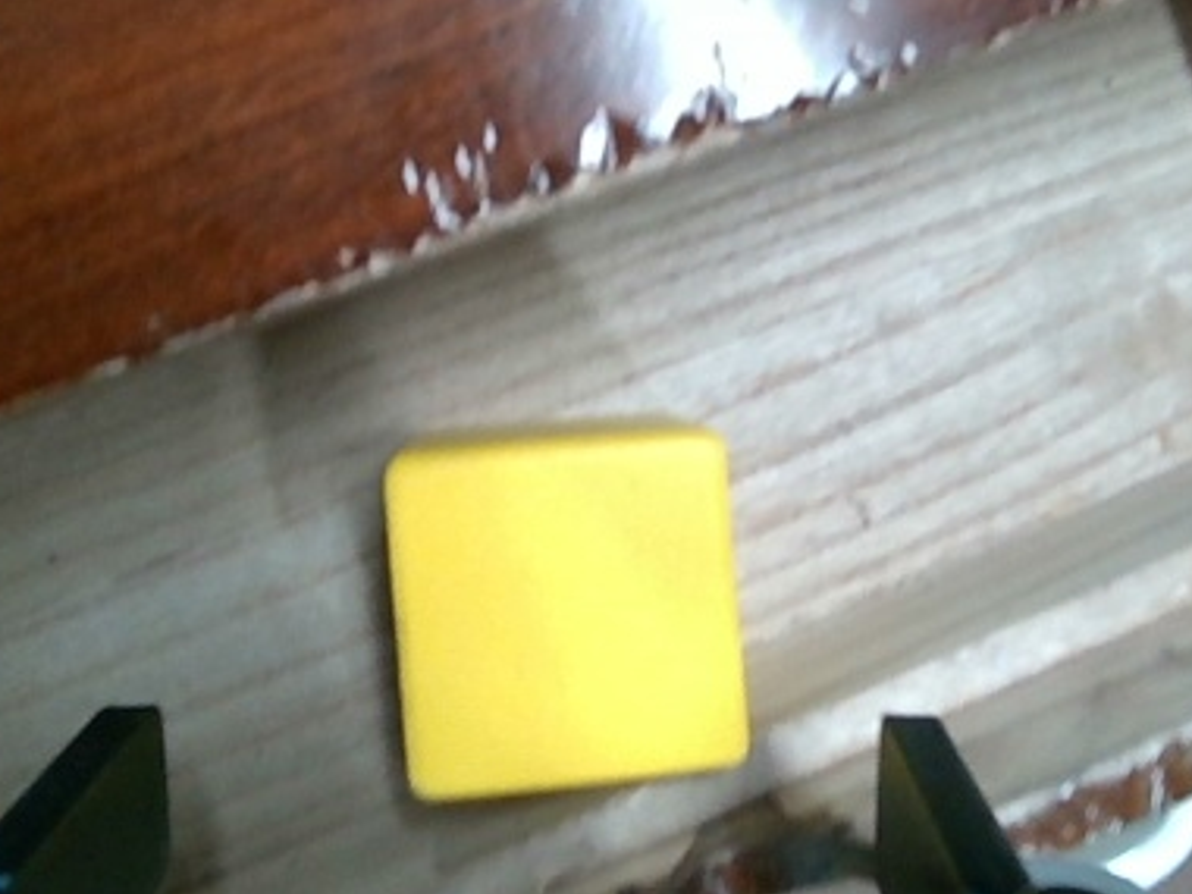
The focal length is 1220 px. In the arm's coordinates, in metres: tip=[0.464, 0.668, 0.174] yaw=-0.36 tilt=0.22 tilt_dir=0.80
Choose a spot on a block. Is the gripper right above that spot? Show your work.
Block: pixel (559, 606)
Spot straight below the gripper: (531, 724)
Gap right in the picture ≈ 0.004 m
Gap up in the picture ≈ 0.017 m
Picture right, in the arm's axes = (cos(yaw), sin(yaw)) = (cos(-0.36), sin(-0.36)) = (0.936, -0.352)
Picture up, in the arm's axes = (-sin(yaw), cos(yaw)) = (0.352, 0.936)
Move = gap right · picture right + gap up · picture up = 0.004 · (0.936, -0.352) + 0.017 · (0.352, 0.936) = (0.010, 0.015) m
Goal = tip + move = (0.464, 0.668) + (0.010, 0.015) = (0.474, 0.683) m
Distance to move = √(0.010² + 0.015²) = 0.018 m
Lined up (within 0.02 m)? 0.018 < 0.02, so yes
